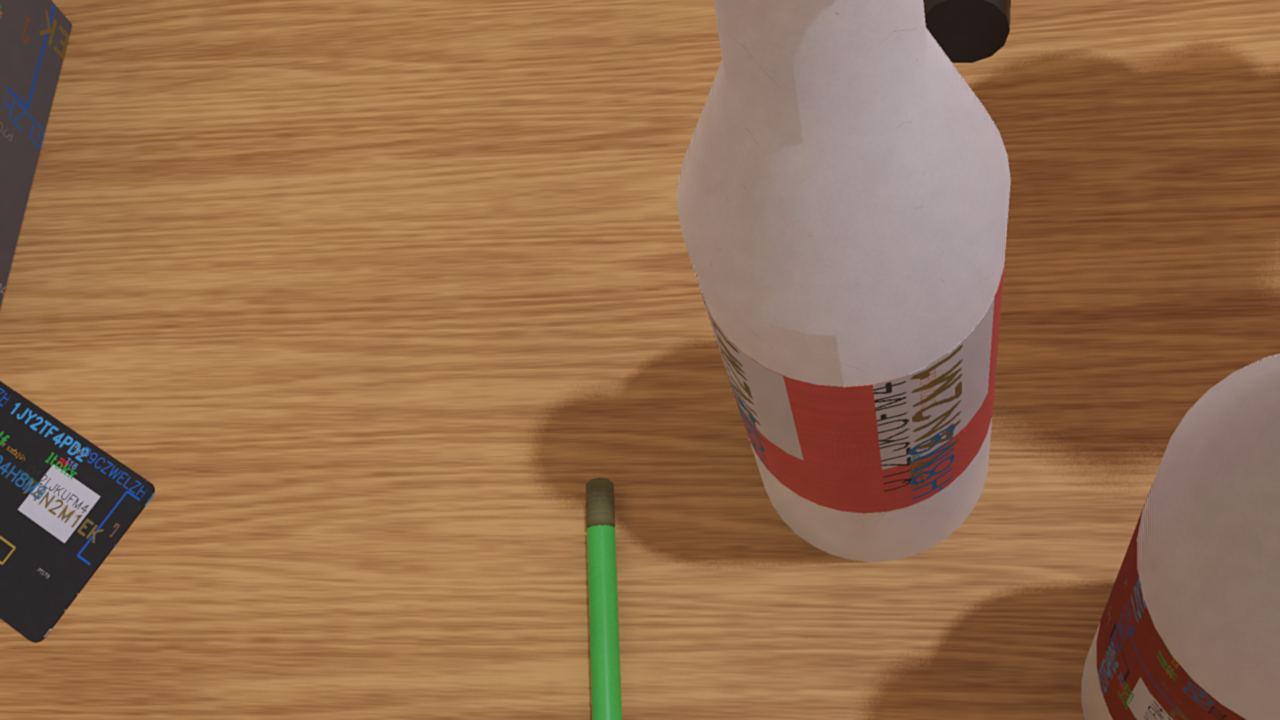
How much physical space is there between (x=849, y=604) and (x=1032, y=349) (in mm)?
85

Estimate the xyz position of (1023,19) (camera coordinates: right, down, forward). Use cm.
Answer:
(11.4, -10.1, 43.8)

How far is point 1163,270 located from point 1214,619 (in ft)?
0.64

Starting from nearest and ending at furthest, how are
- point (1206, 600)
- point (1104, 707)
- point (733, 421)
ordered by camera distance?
point (1206, 600) < point (1104, 707) < point (733, 421)

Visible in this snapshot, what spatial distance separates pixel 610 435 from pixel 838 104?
20.2cm

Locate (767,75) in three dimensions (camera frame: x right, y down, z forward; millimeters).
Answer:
(19, -41, 216)

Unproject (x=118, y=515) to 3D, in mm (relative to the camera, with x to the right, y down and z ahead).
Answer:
(-150, 45, 425)

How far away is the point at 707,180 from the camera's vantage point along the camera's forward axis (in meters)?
0.25

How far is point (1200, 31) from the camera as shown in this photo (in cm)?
42.6

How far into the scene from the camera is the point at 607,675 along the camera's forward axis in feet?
1.22

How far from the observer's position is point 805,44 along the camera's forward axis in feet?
0.68

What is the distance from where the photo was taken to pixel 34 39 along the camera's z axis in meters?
0.48

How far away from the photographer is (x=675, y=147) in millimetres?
442

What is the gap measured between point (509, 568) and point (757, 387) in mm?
127

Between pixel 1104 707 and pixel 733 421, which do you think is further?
pixel 733 421

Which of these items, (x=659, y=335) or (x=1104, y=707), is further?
(x=659, y=335)

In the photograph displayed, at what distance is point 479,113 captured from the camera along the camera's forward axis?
461mm

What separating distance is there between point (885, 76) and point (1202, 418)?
73 millimetres

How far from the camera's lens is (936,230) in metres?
0.24

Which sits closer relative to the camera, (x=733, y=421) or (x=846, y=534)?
(x=846, y=534)

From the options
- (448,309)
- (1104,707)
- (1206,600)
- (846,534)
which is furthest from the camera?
(448,309)

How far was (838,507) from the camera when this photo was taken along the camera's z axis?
0.34 meters

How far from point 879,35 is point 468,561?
0.23 metres
